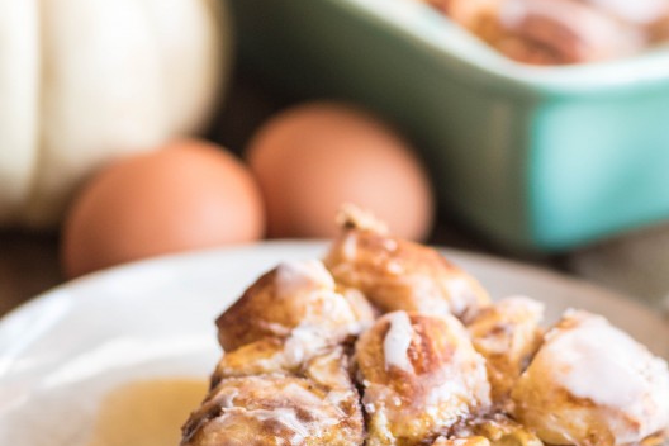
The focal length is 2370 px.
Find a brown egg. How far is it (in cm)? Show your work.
Position in the image: (161, 208)
Edge pixels: (61, 236), (255, 181)
Apparent size = √((255 − 61)² + (236 − 181)²) = 202 px
True size ≈ 5.4 cm
Depth = focal length × true size / apparent size = 2370 × 5.4 / 202 = 63.4 cm
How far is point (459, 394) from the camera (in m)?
0.502
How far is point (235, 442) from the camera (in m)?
0.488
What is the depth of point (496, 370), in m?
0.515
